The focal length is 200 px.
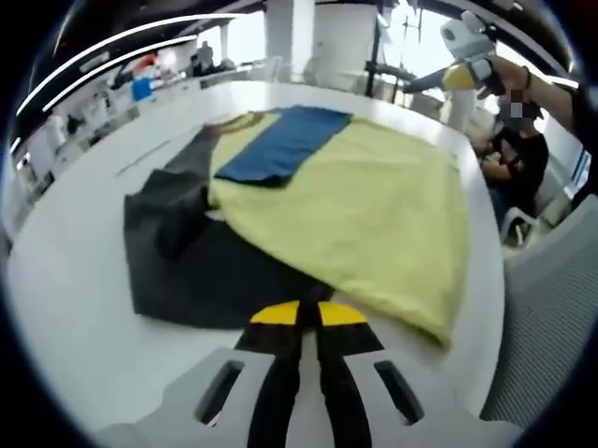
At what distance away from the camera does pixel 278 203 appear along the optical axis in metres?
0.180

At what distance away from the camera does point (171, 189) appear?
18.9 cm

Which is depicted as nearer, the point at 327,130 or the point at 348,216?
the point at 348,216

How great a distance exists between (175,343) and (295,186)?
0.176 metres

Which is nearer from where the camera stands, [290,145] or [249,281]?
[249,281]

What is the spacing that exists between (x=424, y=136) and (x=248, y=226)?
41.5 centimetres

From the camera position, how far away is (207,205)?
0.172 metres

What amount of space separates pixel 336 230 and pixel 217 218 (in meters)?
0.104

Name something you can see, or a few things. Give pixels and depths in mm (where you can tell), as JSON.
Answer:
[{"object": "dark grey sleeve", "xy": [187, 261], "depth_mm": 133}, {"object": "grey mesh chair", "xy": [561, 280]}, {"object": "person", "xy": [519, 149]}]

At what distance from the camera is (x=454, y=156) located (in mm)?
305

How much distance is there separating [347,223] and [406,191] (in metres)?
0.095

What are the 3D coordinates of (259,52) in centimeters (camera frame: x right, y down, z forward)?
(-115.0, -408.2, 345.0)

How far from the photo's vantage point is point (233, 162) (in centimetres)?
22.6

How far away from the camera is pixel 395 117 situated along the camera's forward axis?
43.2cm

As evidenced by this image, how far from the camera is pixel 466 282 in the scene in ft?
0.417

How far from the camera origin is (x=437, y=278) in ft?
0.419

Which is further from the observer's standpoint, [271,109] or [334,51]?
[334,51]

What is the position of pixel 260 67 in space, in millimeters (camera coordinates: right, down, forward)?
(-571, -1885, 1872)
